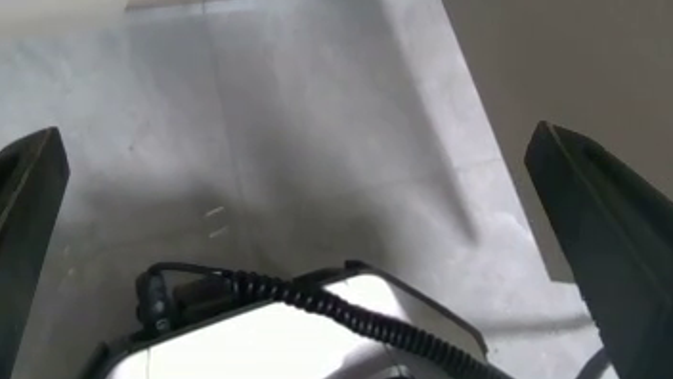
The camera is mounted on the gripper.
The depth at the point at (x=394, y=311) is 0.582 meters.
The photo places the point at (x=448, y=198) at a depth of 0.880 meters.
The estimated distance from the point at (x=394, y=311) to the point at (x=448, y=198) is 0.329 meters.
